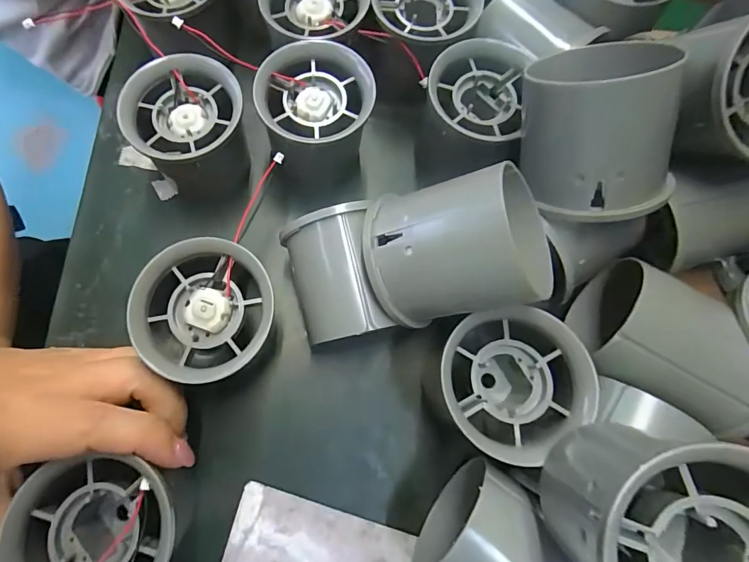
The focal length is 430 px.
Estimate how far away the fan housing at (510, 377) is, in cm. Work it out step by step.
Endpoints: (519, 306), (519, 466)
Physical size ~ 6.9 cm
Size in pixels = 466 - 306 = 160 px
Distance = focal length * physical size / size in pixels = 430 * 6.9 / 160 = 18.5 cm
